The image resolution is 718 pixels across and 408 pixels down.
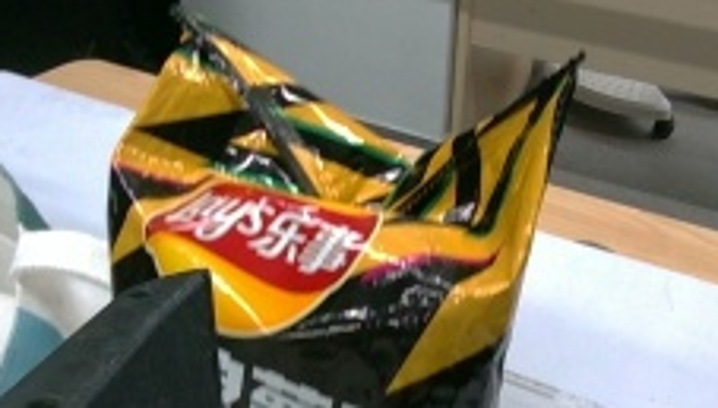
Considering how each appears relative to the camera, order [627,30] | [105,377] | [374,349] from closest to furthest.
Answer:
1. [105,377]
2. [374,349]
3. [627,30]

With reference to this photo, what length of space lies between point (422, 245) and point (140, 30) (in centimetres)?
159.4

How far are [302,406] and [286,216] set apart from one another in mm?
47

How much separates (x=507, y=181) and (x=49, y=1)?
161.6 centimetres

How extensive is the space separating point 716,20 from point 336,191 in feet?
4.292

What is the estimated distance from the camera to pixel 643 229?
0.482m

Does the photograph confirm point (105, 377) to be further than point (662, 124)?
No

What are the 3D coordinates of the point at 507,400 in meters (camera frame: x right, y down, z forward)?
(0.074, 0.097, 0.329)

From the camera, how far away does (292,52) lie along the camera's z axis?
176.3cm

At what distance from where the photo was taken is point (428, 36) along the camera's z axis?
1.567 meters

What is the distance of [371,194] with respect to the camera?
0.691ft

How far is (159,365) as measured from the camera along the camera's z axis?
0.275 ft

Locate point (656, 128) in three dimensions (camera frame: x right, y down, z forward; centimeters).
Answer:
(82.1, -21.1, 184.1)

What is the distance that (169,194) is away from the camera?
19.1 centimetres

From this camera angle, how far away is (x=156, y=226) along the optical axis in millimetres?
184

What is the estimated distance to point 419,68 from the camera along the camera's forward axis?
5.304 ft

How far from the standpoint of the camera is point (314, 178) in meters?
0.204

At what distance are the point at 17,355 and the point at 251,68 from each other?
0.139 meters

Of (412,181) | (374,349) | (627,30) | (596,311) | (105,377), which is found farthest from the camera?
(627,30)

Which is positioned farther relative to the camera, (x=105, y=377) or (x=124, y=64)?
(x=124, y=64)

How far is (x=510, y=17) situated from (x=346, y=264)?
55.98 inches

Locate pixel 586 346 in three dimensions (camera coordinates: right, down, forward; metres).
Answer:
(0.123, 0.077, 0.357)
